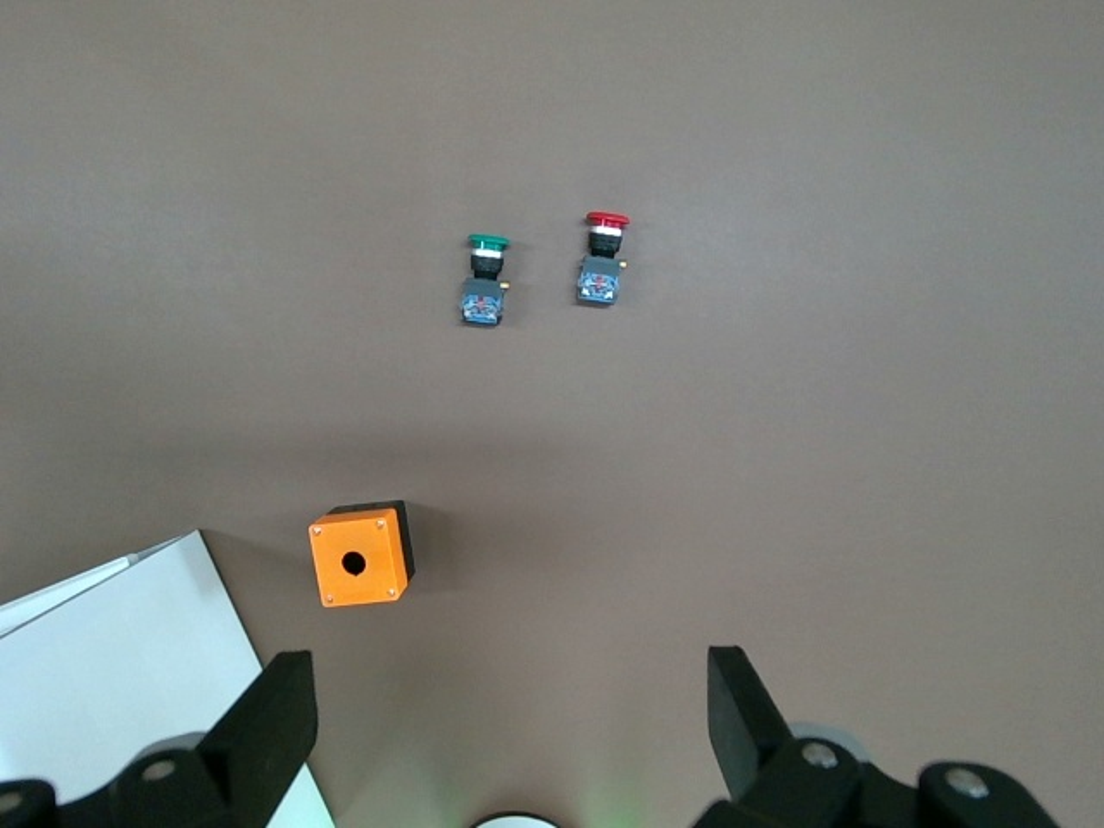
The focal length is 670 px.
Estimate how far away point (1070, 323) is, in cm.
60.5
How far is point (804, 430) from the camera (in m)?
0.630
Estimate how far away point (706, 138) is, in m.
0.595
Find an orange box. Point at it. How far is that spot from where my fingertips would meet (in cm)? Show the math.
Where the fingertips would meet: at (512, 659), depth: about 16.4 cm
Orange box: at (363, 551), depth: about 60.0 cm
Forward = object depth - fingertip depth = 60.0 - 16.4 = 43.6 cm
Right of the fingertips: about -16.3 cm
Down from the fingertips: about 6.1 cm
Total distance = sqrt(forward^2 + right^2 + down^2) = sqrt(43.6^2 + (-16.3)^2 + 6.1^2) = 46.9 cm
